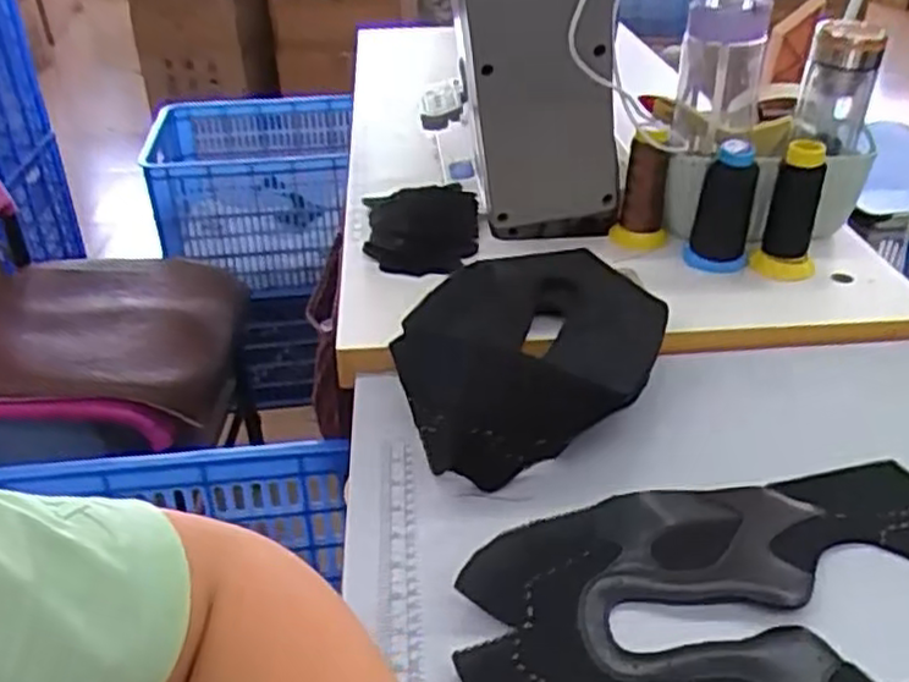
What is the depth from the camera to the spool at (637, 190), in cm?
84.5
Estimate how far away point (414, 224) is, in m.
0.861
